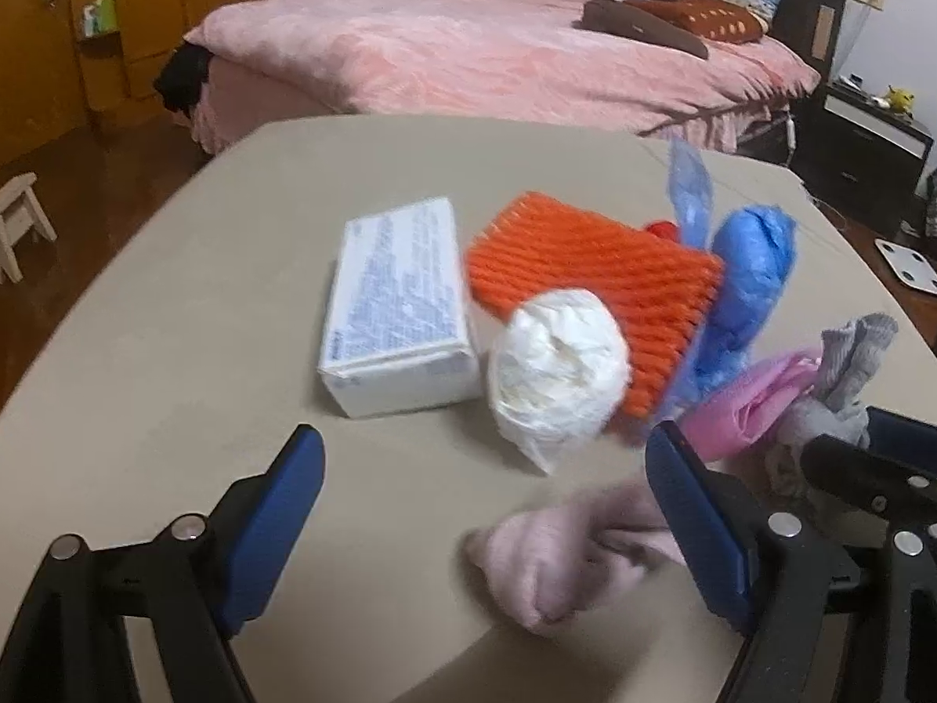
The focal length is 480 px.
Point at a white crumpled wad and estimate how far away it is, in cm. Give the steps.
Position in the image: (556, 375)
Edges: (495, 421), (617, 324)
Size in pixels = √((617 - 495)² + (421 - 324)²) = 156 px
Physical size ≈ 5.3 cm
Distance from the camera = focal length · physical size / size in pixels = 480 · 5.3 / 156 = 16.3 cm
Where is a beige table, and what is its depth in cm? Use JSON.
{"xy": [172, 391], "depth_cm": 18.5}
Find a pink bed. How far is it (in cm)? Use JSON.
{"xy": [486, 54], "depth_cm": 63.8}
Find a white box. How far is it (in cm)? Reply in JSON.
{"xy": [399, 305], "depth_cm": 18.4}
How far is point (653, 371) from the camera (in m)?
0.17
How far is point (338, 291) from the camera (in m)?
0.20
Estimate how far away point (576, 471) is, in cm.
16.9
